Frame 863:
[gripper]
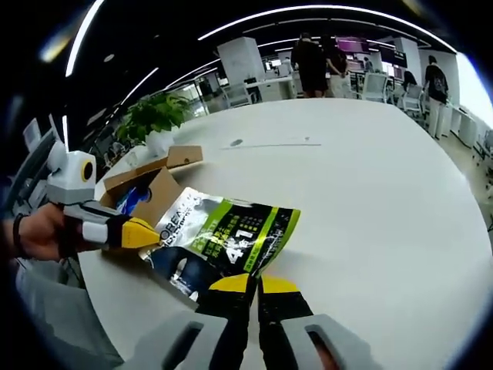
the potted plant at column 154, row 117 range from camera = 541 mm
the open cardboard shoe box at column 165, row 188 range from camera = 270 mm
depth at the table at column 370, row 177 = 238 mm
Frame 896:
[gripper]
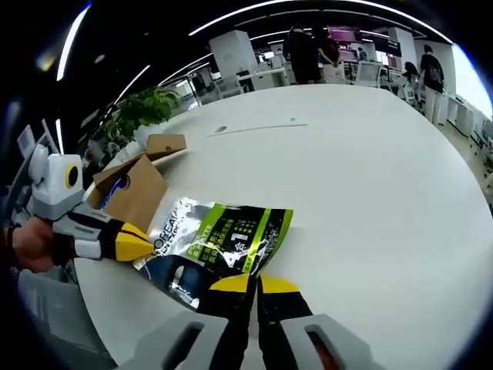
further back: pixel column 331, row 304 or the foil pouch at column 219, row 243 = the foil pouch at column 219, row 243
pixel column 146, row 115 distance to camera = 518 mm
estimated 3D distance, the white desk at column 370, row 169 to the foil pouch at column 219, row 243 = 224 mm
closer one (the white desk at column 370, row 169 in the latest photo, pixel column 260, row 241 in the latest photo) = pixel column 260, row 241 in the latest photo
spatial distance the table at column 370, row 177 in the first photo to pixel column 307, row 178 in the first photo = 120 mm
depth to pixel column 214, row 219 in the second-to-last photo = 171 mm
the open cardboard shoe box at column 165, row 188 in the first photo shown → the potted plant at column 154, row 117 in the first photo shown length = 501 mm
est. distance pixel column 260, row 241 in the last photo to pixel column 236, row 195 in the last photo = 108 mm
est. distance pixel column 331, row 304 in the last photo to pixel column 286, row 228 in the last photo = 83 mm
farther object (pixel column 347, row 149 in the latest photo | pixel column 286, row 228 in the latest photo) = pixel column 347, row 149 in the latest photo
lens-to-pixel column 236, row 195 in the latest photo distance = 234 mm
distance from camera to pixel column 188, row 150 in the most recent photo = 424 mm
